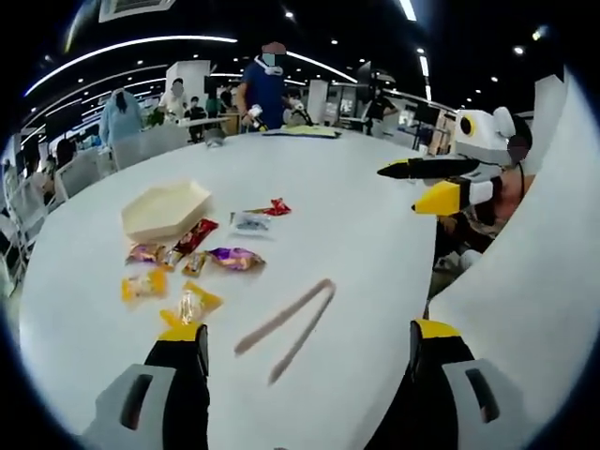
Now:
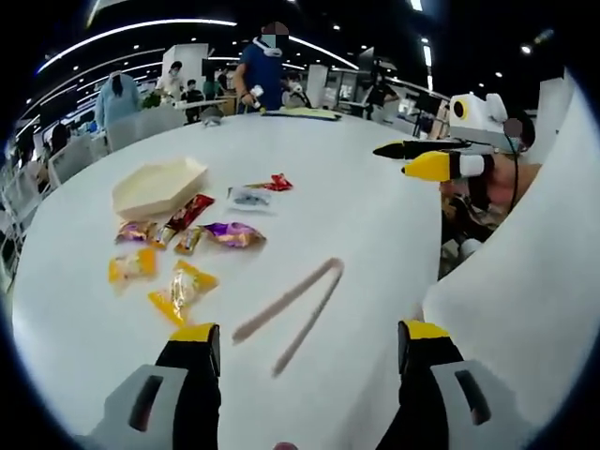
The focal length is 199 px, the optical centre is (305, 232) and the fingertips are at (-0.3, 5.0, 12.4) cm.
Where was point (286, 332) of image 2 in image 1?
[281, 345]
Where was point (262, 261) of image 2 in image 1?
[261, 282]
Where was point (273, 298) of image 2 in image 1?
[270, 316]
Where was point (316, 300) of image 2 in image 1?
[309, 317]
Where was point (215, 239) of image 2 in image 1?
[219, 262]
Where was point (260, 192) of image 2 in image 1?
[260, 217]
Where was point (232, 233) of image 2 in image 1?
[234, 258]
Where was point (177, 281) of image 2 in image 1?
[186, 300]
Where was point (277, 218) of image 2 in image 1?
[275, 243]
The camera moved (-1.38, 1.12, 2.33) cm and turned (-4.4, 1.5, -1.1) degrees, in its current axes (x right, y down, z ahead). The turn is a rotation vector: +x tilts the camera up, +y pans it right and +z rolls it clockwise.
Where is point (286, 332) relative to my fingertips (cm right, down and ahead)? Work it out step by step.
Match in image 1: (281, 345)
Lens distortion: too large to triangulate
Depth ≈ 16.5 cm
Right of the camera ≈ -1.7 cm
Down from the camera ≈ 9.2 cm
From the fingertips = (right, down, depth) - fingertips = (-1.7, 9.2, 16.5) - (-0.3, 5.0, 12.4) = (-1.4, 4.2, 4.1) cm
Between the fingers? no
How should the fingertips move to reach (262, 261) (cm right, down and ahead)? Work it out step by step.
Match in image 1: (261, 282)
Lens distortion: small
With the camera's turn undone = (261, 282) rotated by (4.4, -1.5, 1.1) degrees = (255, 265)
Parallax in x = 255 - 262 = -7 px, too small to triangulate
Depth ≈ 22.6 cm
Right of the camera ≈ -5.0 cm
Down from the camera ≈ 3.4 cm
From the fingertips = (right, down, depth) - fingertips = (-5.0, 3.4, 22.6) - (-0.3, 5.0, 12.4) = (-4.7, -1.6, 10.2) cm
Between the fingers? no
